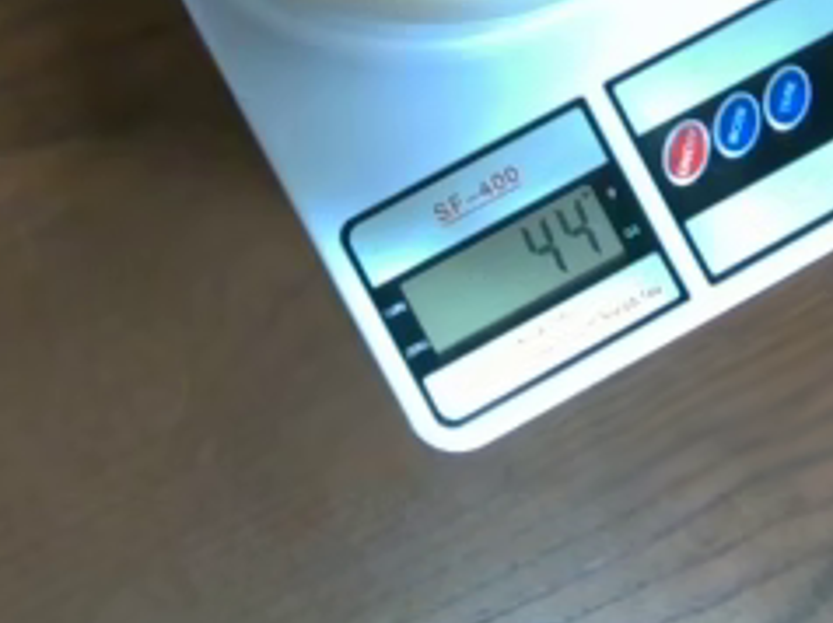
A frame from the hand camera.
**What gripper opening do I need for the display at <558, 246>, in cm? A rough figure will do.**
roughly 2cm

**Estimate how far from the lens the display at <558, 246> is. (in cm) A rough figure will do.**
roughly 27cm

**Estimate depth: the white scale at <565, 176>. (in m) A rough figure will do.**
roughly 0.27m

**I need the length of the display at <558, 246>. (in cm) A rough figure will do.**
roughly 5cm

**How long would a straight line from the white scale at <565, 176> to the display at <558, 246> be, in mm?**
roughly 17mm

